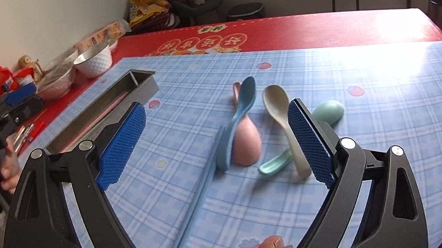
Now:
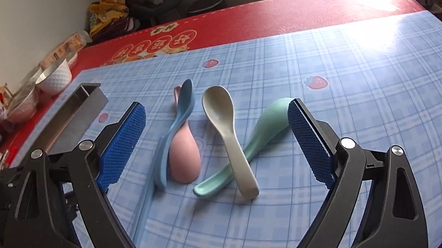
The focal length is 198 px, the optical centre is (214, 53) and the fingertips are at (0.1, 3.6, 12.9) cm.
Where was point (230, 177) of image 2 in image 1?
[288, 161]
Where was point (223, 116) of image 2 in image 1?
[281, 111]
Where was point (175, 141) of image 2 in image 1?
[238, 129]
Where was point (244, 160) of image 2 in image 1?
[298, 147]
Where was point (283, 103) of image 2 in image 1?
[330, 104]
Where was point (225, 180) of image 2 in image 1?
[284, 163]
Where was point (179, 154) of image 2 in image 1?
[242, 140]
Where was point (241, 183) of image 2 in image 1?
[298, 165]
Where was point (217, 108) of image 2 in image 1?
[276, 104]
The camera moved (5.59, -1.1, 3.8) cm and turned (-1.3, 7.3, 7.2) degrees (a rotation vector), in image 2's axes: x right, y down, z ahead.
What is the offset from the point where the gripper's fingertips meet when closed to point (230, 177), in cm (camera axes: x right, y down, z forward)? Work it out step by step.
Match in image 1: (288, 161)
Lens distortion: too large to triangulate
Estimated depth ≈ 15.5 cm
Right of the camera ≈ 1.5 cm
Down from the camera ≈ 11.5 cm
Offset = (right, down, depth) − fingertips = (1.5, 11.5, 15.5) − (0.1, 3.6, 12.9) = (1.4, 7.9, 2.6) cm
Would the fingertips close on that exact spot? no
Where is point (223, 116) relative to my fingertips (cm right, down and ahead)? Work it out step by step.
Match in image 1: (281, 111)
Lens distortion: too large to triangulate
Estimated depth ≈ 21.7 cm
Right of the camera ≈ 1.0 cm
Down from the camera ≈ 7.3 cm
Offset = (right, down, depth) − fingertips = (1.0, 7.3, 21.7) − (0.1, 3.6, 12.9) = (0.9, 3.7, 8.8) cm
Would the fingertips close on that exact spot? no
